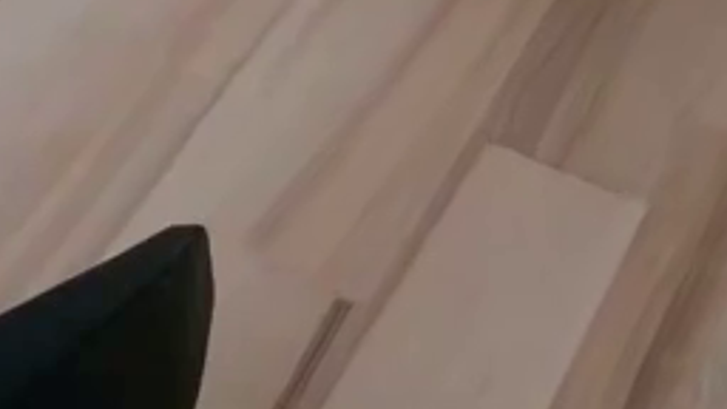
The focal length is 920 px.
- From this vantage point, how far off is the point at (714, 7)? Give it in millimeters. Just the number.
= 225
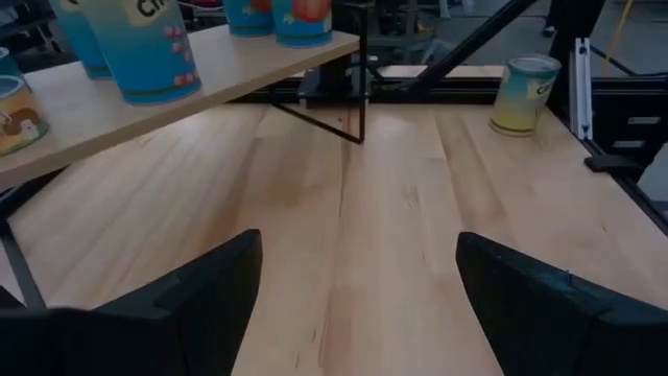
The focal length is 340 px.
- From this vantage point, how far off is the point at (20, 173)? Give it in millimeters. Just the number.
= 217
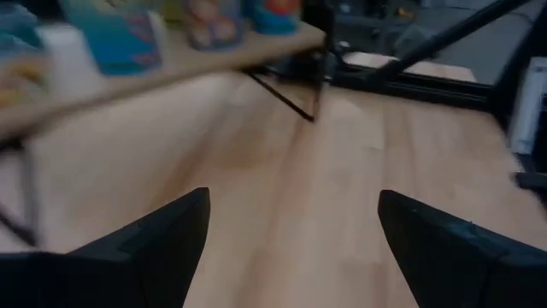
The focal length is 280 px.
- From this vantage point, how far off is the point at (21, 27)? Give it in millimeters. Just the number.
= 283
